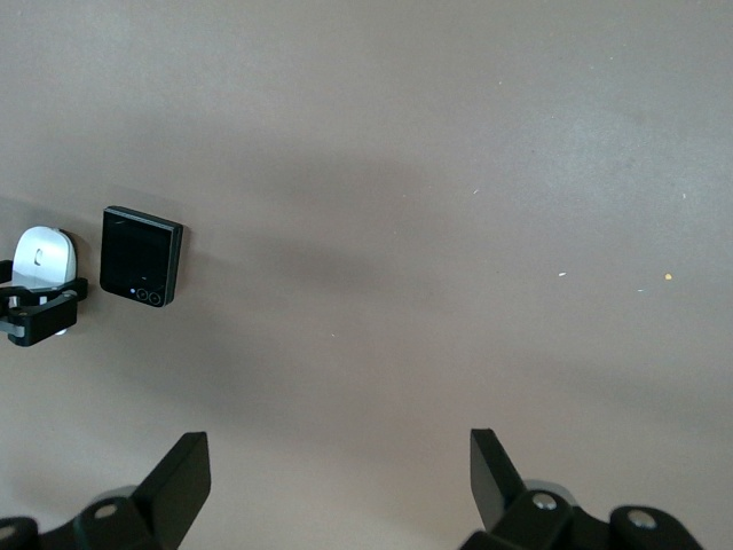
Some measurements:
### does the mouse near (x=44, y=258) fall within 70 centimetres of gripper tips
yes

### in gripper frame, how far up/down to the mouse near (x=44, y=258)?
up by 4.7 centimetres

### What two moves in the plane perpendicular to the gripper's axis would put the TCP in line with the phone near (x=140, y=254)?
left by 20.0 centimetres; up by 5.1 centimetres

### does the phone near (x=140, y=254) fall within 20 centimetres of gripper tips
no

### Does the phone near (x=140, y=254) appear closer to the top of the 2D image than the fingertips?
yes

